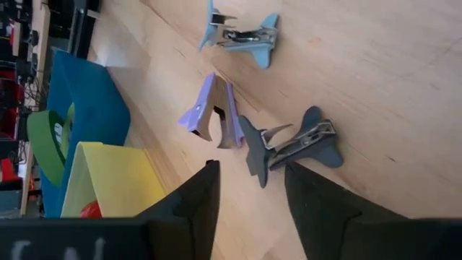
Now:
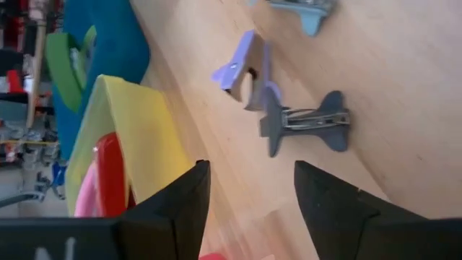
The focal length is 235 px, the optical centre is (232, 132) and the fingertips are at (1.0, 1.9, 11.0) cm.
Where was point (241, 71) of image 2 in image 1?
[205, 111]
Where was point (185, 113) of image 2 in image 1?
[167, 166]
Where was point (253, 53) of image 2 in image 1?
[215, 93]
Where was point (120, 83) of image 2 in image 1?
[99, 147]
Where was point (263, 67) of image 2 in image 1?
[229, 105]
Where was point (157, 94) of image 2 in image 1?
[140, 152]
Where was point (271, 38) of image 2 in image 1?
[232, 78]
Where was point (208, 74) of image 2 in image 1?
[176, 120]
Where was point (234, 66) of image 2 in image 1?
[198, 107]
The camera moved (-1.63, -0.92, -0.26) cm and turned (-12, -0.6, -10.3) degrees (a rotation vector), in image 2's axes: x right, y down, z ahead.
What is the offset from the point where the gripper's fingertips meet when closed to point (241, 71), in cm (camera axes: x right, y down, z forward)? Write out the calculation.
In image 1: (205, 111)
Lens distortion: small
With the camera's turn undone = (205, 111) rotated by (12, 0.6, 10.3) degrees = (215, 55)
Parallax in x = 215 − 241 = -26 px
Pixels from centre = 215 − 232 = -17 px
Depth = (focal length × move right − pixels from centre × move ahead) / parallax = (235 × (-1.63) − (-17) × (-0.26)) / (-26) = (-383.05 − 4.42) / (-26) = -387.47 / (-26) = 14.9 cm
Right of the camera = (x − centre x) × depth / focal length = (241 − 232) × 14.9 / 235 = 0.6 cm
Down from the camera = (y − centre y) × depth / focal length = (71 − 132) × 14.9 / 235 = -3.9 cm
Offset = (right, down, depth) − fingertips = (0.6, -3.9, 14.9) − (1.0, 1.9, 11.0) = (-0.4, -5.8, 3.9) cm
Would closing now pinch that exact spot? no
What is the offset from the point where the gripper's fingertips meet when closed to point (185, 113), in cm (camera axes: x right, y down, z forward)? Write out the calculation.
In image 1: (167, 166)
Lens distortion: small
With the camera's turn undone = (167, 166) rotated by (12, 0.6, 10.3) degrees = (169, 105)
Parallax in x = 169 − 185 = -16 px
Pixels from centre = 169 − 232 = -63 px
Depth = (focal length × move right − pixels from centre × move ahead) / parallax = (235 × (-1.63) − (-63) × (-0.26)) / (-16) = (-383.05 − 16.38) / (-16) = -399.43 / (-16) = 25.0 cm
Right of the camera = (x − centre x) × depth / focal length = (185 − 232) × 25.0 / 235 = -5.0 cm
Down from the camera = (y − centre y) × depth / focal length = (113 − 132) × 25.0 / 235 = -2.0 cm
Offset = (right, down, depth) − fingertips = (-5.0, -2.0, 25.0) − (1.0, 1.9, 11.0) = (-6.0, -3.9, 14.0) cm
Would closing now pinch that exact spot? no
